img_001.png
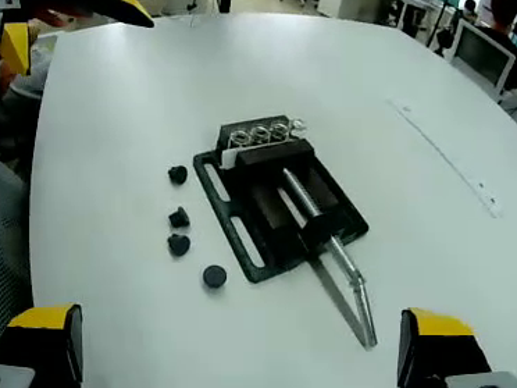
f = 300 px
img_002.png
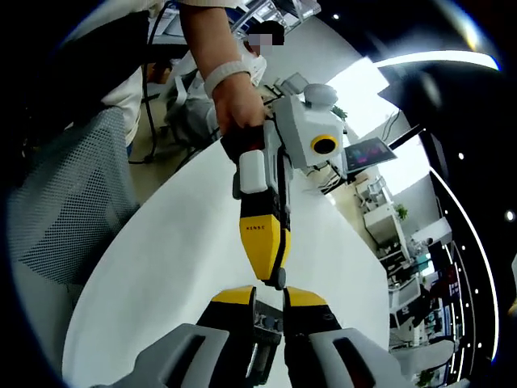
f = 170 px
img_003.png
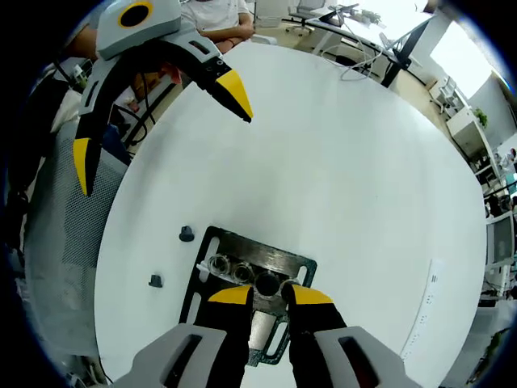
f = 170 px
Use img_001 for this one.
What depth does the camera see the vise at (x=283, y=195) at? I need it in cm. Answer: 27.5 centimetres or so.
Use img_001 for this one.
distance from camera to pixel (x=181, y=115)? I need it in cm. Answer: The depth is 35.9 centimetres.
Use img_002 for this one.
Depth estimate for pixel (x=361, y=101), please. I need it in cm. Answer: I'd say 308.1 centimetres.
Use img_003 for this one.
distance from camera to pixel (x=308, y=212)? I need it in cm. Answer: The depth is 21.1 centimetres.
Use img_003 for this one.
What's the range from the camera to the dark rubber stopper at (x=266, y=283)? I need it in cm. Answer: I'd estimate 12.8 centimetres.
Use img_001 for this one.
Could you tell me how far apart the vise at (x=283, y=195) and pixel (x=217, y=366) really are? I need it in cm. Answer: I'd say 16.1 centimetres.
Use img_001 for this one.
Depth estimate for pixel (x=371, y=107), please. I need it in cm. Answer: 46.9 centimetres from the camera.
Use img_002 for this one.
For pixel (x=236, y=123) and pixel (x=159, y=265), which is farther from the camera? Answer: Pixel (x=159, y=265) is further away.
